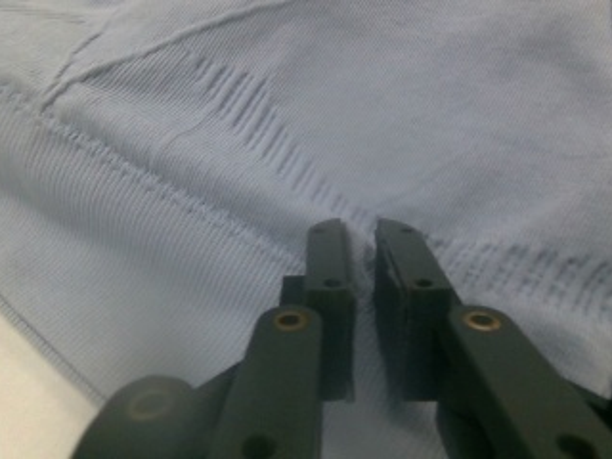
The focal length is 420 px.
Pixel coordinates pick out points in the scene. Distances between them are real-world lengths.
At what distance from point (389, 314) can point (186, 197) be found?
76 millimetres

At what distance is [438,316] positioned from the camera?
75 millimetres

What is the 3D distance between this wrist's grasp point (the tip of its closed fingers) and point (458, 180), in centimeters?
3.9

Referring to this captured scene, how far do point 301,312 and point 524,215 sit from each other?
0.069m

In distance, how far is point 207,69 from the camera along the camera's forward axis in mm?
168

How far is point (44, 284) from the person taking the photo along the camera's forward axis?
4.58 inches

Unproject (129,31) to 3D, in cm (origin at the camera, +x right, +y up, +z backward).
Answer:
(-7.5, 8.4, -17.8)

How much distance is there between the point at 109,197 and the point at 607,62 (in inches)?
6.15

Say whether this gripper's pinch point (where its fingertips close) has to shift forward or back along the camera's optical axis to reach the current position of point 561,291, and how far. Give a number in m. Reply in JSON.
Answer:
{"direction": "back", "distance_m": 0.020}

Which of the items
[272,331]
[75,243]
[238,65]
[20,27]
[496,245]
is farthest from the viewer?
[20,27]

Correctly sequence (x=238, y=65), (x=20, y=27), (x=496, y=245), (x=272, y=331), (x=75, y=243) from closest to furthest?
(x=272, y=331)
(x=496, y=245)
(x=75, y=243)
(x=238, y=65)
(x=20, y=27)

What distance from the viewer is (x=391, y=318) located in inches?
3.31

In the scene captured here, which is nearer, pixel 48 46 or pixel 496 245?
pixel 496 245

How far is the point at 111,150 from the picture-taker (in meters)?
0.147

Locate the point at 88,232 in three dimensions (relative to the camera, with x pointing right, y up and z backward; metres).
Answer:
(-0.067, -0.001, -0.131)

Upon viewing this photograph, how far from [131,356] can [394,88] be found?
12.4 cm

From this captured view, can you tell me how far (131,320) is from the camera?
11.2 centimetres

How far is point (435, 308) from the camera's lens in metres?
0.076

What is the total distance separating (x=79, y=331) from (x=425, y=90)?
0.132 meters

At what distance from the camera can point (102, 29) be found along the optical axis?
0.182m

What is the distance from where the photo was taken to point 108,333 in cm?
10.6

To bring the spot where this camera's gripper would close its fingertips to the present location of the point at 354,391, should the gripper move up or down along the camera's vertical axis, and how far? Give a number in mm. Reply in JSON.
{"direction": "down", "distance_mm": 28}

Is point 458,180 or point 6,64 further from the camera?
point 6,64

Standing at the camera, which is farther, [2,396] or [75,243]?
[75,243]

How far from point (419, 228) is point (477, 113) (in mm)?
49

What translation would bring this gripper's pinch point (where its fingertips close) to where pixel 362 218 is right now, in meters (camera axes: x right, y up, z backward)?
(0.003, 0.009, -0.010)

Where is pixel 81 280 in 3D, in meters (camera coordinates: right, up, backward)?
(-0.063, -0.014, -0.120)
